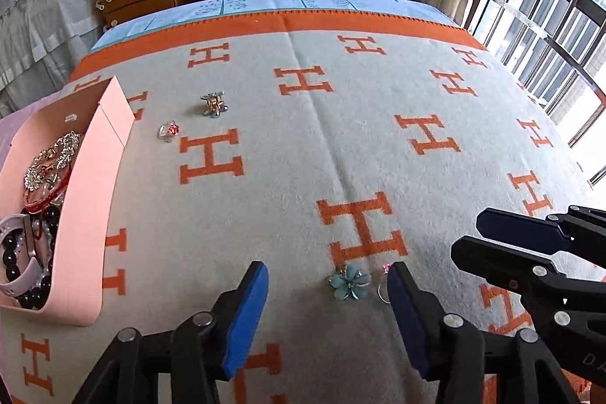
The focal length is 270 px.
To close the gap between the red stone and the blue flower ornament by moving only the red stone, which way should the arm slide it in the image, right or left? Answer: right
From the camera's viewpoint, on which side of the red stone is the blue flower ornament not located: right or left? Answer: left
